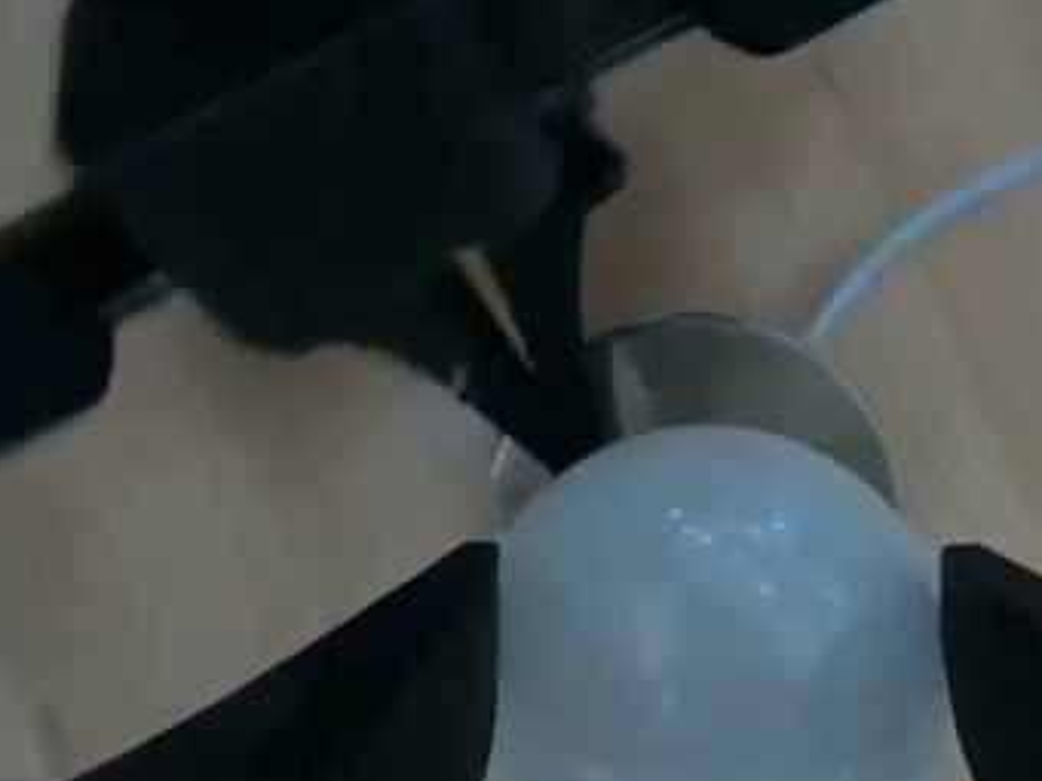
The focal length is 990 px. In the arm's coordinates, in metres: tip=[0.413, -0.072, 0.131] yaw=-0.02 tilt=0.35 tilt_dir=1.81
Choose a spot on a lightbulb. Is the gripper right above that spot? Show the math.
Lightbulb: at (724, 730)
Where the gripper would land: (719, 568)
Gap right in the image ≈ 0.001 m
Gap up in the image ≈ -0.016 m
Image right, in the arm's axes = (cos(yaw), sin(yaw)) = (cos(-0.02), sin(-0.02)) = (1.000, -0.020)
Image up, in the arm's axes = (-sin(yaw), cos(yaw)) = (0.020, 1.000)
Move = gap right * image right + gap up * image up = 0.001 * (1.000, -0.020) + (-0.016) * (0.020, 1.000) = (0.001, -0.016) m
New position = tip + move = (0.413, -0.072) + (0.001, -0.016) = (0.414, -0.088) m
Distance to move = sqrt(0.001^2 + (-0.016)^2) = 0.016 m
Lined up (within 0.02 m)? 0.016 < 0.02, so yes
